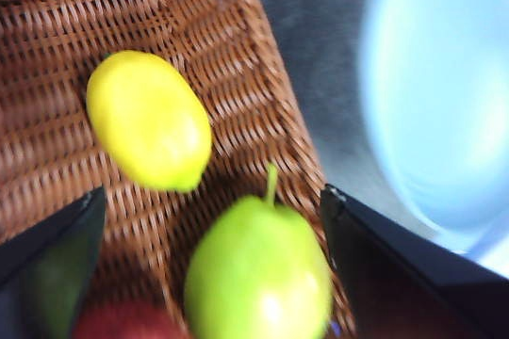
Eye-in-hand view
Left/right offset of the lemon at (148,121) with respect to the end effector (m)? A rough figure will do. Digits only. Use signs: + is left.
+0.03
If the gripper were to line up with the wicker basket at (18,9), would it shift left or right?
left
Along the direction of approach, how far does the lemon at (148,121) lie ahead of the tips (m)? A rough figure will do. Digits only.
0.08
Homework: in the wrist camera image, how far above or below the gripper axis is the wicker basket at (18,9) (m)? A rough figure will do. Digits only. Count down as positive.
-0.04
